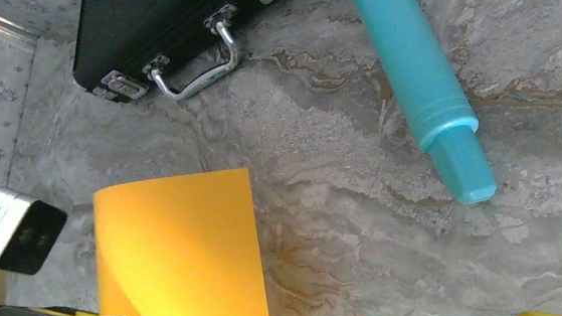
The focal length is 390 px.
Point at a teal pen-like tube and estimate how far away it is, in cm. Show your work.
Pixel: (441, 119)
Opposite edges: (389, 79), (443, 52)
Size in the image = √((443 - 389)² + (79 - 52)²) = 60 px
True size ≈ 3.1 cm
Distance = focal length · true size / size in the image = 390 · 3.1 / 60 = 20.1 cm
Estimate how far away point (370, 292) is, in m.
0.227
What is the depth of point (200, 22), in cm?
33.7
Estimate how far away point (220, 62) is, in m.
0.366
